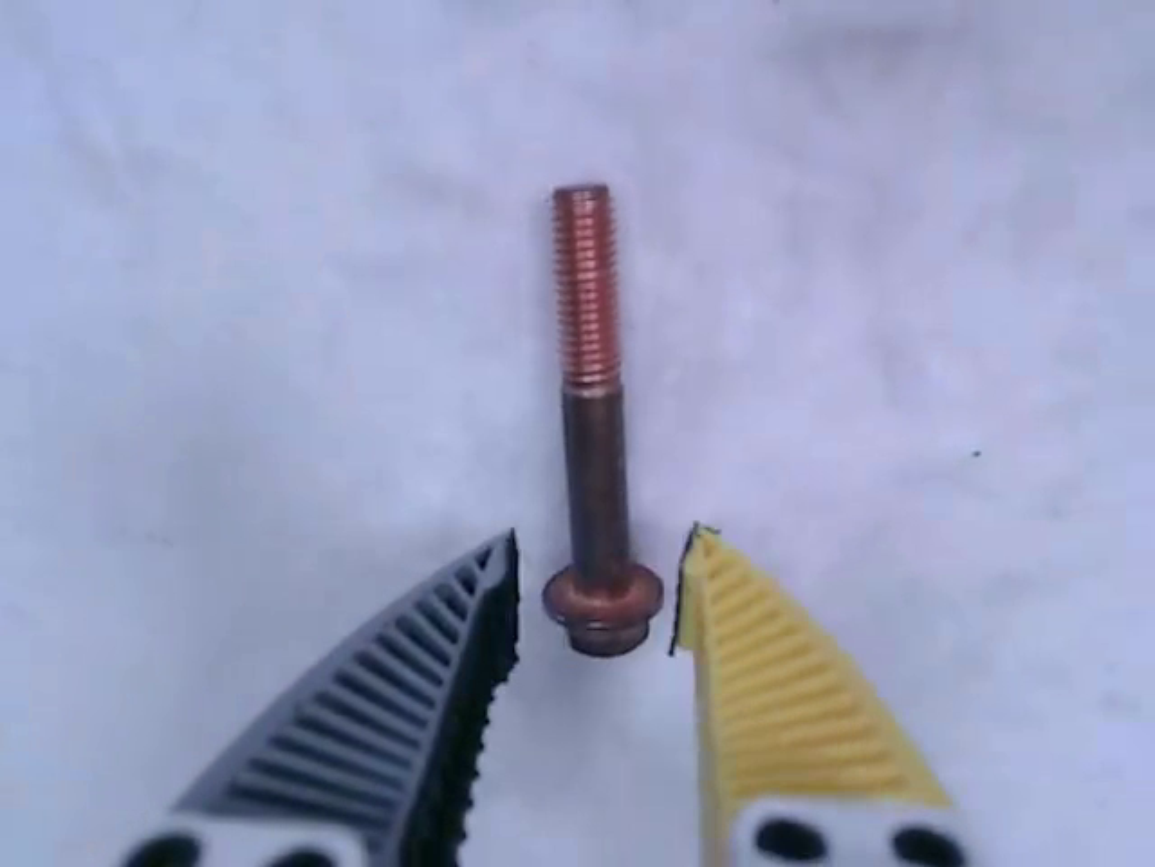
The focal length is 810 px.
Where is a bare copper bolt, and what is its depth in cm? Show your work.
Pixel: (594, 416)
Opposite edges: (602, 185), (602, 656)
Apparent size = 656 - 185 = 471 px
Physical size: about 7.8 cm
Distance from the camera = focal length * physical size / apparent size = 810 * 7.8 / 471 = 13.4 cm
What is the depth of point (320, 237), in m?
0.127
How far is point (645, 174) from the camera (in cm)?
12.1
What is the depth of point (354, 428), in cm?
14.0
